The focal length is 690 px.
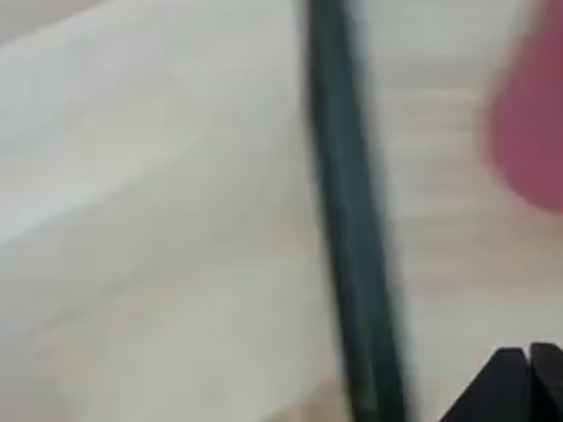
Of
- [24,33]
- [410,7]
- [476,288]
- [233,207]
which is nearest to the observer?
[476,288]

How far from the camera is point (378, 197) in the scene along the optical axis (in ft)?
0.651

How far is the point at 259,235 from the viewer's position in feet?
1.230

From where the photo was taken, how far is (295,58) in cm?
40.1

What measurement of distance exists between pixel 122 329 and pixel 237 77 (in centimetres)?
14.7

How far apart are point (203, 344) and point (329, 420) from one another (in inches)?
2.92

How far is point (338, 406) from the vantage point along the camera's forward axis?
0.351 m

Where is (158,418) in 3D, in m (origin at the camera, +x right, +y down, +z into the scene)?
(-0.058, 0.102, 0.354)

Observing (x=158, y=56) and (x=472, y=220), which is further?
(x=158, y=56)

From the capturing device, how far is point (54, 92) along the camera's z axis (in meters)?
0.400

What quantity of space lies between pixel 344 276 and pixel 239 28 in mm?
243

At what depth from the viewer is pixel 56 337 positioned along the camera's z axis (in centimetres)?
36.6

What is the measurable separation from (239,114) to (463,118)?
0.181 meters

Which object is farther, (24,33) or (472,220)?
(24,33)

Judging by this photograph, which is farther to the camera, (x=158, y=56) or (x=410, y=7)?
(x=158, y=56)

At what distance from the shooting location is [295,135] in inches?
15.34

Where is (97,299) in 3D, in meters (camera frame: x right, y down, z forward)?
(-0.088, 0.045, 0.370)

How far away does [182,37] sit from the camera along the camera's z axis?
0.406 metres

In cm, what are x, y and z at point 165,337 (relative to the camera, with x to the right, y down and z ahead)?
(-5.6, 6.4, 36.4)

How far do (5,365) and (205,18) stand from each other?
207 mm

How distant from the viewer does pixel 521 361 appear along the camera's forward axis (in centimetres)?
9.2

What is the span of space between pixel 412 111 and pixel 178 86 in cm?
19.4

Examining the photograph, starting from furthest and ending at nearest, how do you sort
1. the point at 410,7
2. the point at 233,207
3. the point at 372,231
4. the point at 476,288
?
the point at 233,207
the point at 410,7
the point at 476,288
the point at 372,231
